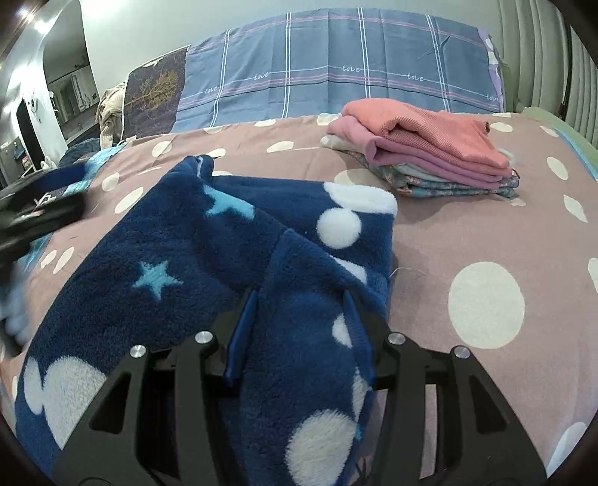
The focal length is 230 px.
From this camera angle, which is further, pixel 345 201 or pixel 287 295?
pixel 345 201

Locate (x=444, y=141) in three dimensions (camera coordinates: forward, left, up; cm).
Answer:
(18.0, -14.4, 9.5)

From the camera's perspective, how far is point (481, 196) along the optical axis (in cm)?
19.4

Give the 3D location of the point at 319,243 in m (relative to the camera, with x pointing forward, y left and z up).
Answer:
(0.146, -0.013, -0.004)

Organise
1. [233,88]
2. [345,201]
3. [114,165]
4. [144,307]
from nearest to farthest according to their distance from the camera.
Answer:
[144,307] → [345,201] → [114,165] → [233,88]

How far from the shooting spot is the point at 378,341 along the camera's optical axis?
76 mm

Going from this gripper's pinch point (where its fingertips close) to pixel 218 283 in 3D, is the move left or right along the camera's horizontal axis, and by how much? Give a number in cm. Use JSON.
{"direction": "left", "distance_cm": 4.5}

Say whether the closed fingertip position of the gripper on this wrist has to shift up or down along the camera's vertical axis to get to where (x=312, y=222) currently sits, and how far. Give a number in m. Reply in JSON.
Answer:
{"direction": "up", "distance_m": 0.047}

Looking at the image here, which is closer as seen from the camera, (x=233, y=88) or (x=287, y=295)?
(x=287, y=295)

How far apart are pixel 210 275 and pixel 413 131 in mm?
202

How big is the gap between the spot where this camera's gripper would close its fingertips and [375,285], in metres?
0.045

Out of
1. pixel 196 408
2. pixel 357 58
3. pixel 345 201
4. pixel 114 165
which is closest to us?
pixel 196 408

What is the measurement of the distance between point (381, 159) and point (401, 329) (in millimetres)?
143

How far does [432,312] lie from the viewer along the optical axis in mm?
127

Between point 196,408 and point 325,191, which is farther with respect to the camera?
point 325,191

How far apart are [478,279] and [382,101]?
0.715ft

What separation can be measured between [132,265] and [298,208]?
4.66 inches

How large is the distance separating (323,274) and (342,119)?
25.5 cm

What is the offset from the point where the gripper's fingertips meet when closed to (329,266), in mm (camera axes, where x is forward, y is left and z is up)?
(-9, -15, 21)

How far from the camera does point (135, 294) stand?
9.8cm

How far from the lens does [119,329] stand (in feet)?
0.276

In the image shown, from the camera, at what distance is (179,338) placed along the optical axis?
9.1cm

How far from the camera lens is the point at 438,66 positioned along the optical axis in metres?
0.576

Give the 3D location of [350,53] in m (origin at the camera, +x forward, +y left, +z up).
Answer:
(0.643, -0.193, 0.691)

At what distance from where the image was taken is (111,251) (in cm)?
11.0

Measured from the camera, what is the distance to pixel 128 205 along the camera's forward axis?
32.1cm

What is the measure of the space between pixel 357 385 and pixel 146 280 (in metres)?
0.116
